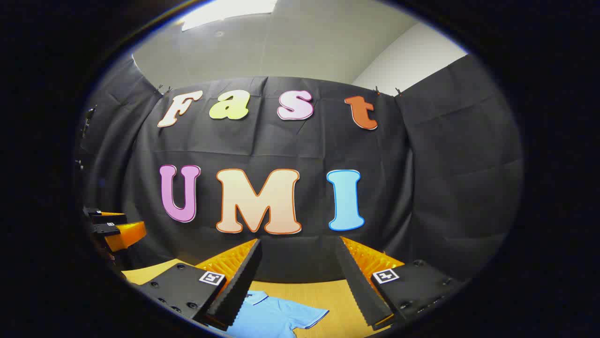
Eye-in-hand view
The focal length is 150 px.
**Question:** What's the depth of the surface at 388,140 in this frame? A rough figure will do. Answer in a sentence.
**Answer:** It's roughly 78 cm from the lens.

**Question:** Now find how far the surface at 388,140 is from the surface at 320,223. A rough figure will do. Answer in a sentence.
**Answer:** It comes to 68 cm.

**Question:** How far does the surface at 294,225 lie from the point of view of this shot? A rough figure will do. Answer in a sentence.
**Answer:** The depth is 56 cm.

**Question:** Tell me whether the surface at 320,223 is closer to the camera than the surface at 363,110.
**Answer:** yes

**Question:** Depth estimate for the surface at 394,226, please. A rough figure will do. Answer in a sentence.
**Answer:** Its depth is about 60 cm.

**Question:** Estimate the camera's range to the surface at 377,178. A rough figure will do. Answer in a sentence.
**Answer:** That's 67 cm.

